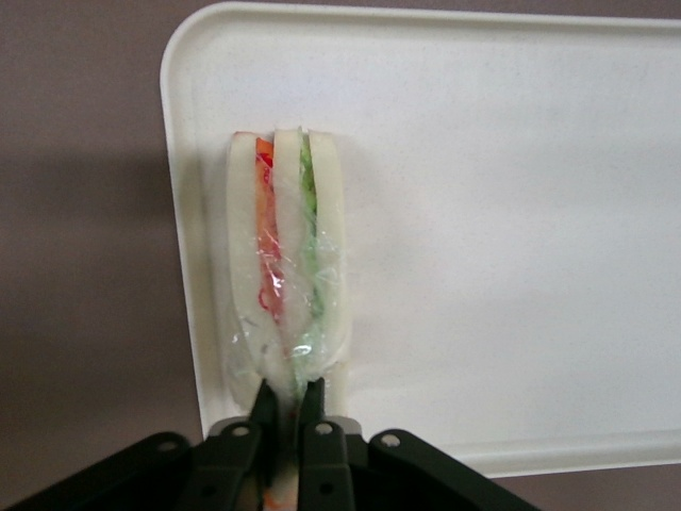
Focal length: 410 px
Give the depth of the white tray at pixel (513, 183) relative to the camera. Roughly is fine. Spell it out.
twenty-two centimetres
